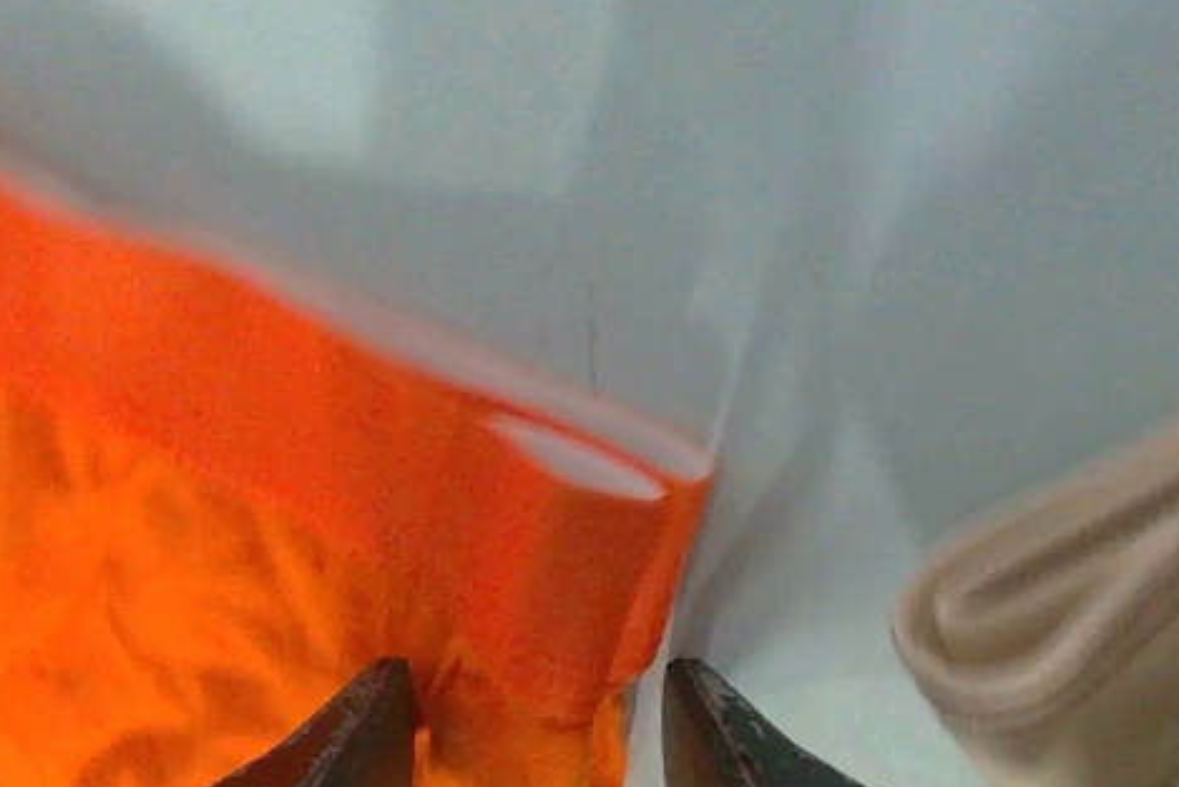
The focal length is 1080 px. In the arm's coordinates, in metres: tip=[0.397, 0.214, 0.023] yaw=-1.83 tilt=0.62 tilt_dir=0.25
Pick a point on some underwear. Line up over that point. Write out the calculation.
Underwear: pixel (69, 504)
Where the gripper would land: (538, 682)
Gap right in the picture ≈ -0.073 m
Gap up in the picture ≈ 0.019 m
Picture right, in the arm's axes = (cos(yaw), sin(yaw)) = (cos(-1.83), sin(-1.83)) = (-0.256, -0.967)
Picture up, in the arm's axes = (-sin(yaw), cos(yaw)) = (0.967, -0.256)
Move = gap right · picture right + gap up · picture up = -0.073 · (-0.256, -0.967) + 0.019 · (0.967, -0.256) = (0.037, 0.066) m
Target = tip + move = (0.397, 0.214) + (0.037, 0.066) = (0.434, 0.280) m
Length of the move = √(0.037² + 0.066²) = 0.076 m
Lined up already (within 0.02 m)? 0.076 ≥ 0.02, so no
